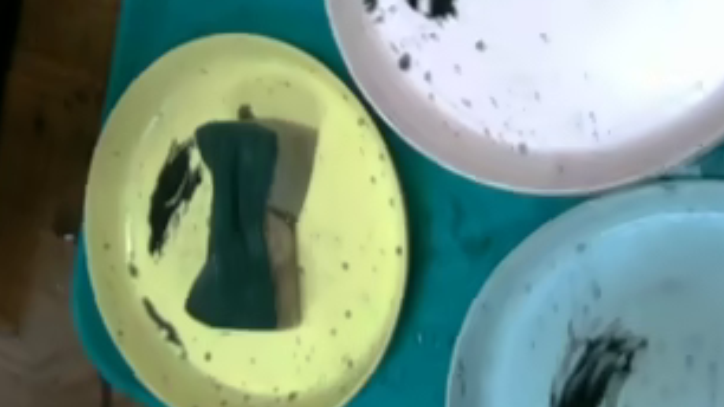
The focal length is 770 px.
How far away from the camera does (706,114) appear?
0.256 metres

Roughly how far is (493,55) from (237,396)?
20.5 cm

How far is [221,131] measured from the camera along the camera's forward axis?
1.117 ft

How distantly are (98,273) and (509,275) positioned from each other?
0.740 feet

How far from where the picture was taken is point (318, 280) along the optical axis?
353mm

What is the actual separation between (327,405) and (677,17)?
21.2 cm

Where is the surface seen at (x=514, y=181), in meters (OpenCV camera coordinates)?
(0.058, -0.009, 0.290)

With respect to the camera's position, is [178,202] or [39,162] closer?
[178,202]

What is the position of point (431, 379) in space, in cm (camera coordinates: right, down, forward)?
(3.0, 7.6, 33.1)

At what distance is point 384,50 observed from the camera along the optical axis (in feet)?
1.058

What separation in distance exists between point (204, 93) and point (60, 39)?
113 mm

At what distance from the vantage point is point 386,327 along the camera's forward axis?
333 millimetres

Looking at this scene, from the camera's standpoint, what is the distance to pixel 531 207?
1.006 ft

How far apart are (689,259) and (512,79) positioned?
9.3 cm

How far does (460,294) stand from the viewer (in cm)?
32.3

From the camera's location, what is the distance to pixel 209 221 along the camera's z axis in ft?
1.137

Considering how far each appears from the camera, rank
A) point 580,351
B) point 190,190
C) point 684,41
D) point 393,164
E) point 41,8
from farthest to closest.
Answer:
point 41,8 > point 190,190 > point 393,164 > point 580,351 > point 684,41

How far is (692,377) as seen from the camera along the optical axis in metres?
0.280

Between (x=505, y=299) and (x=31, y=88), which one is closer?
(x=505, y=299)

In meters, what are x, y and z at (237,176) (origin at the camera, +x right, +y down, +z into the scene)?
(-0.055, -0.012, 0.340)

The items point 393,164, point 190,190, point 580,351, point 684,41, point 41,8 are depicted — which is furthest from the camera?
point 41,8

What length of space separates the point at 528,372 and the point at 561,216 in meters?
0.067
